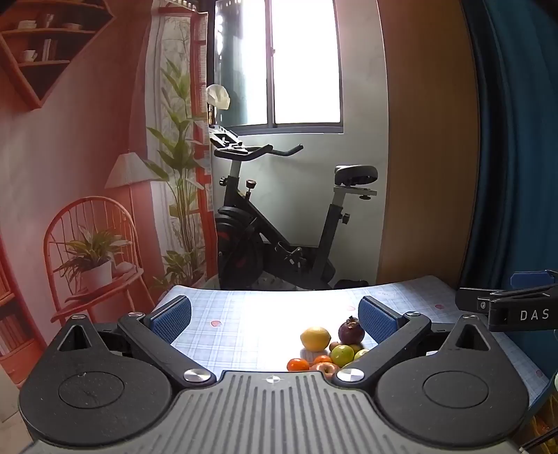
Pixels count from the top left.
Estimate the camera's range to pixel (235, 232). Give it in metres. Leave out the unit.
1.43
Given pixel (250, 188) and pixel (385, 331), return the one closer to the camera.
pixel (385, 331)
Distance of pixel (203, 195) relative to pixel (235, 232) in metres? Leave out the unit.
0.28
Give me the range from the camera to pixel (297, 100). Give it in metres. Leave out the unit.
1.52
